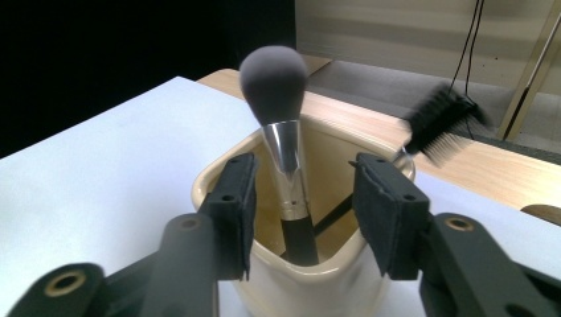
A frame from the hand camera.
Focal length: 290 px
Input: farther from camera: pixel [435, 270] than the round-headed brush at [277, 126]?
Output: No.
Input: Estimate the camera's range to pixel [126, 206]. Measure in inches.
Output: 11.1
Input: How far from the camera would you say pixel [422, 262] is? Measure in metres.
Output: 0.069
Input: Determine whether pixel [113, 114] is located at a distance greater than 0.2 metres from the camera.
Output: Yes.
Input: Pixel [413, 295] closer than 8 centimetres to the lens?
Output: No.
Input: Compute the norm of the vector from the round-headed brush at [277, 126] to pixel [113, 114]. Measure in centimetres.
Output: 41.2
